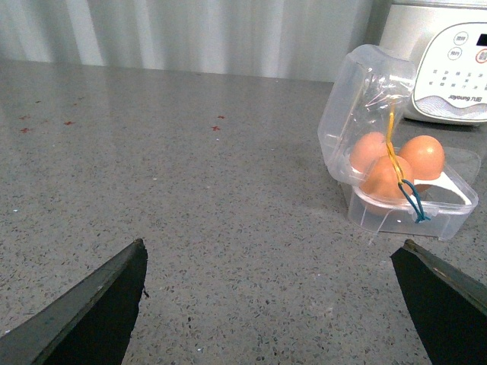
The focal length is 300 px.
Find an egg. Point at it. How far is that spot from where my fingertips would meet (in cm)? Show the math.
Where the fingertips would meet: at (269, 250), depth ≈ 10.2 cm
Egg: at (369, 147), depth ≈ 22.5 cm
Forward = object depth - fingertip depth = 22.5 - 10.2 = 12.3 cm
Right of the fingertips ≈ 8.5 cm
Down from the fingertips ≈ -5.0 cm
Straight-line distance = sqrt(forward^2 + right^2 + down^2) = sqrt(12.3^2 + 8.5^2 + (-5.0)^2) = 15.8 cm
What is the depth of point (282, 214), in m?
0.277
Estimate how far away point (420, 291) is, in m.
0.087
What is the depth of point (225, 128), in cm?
44.0
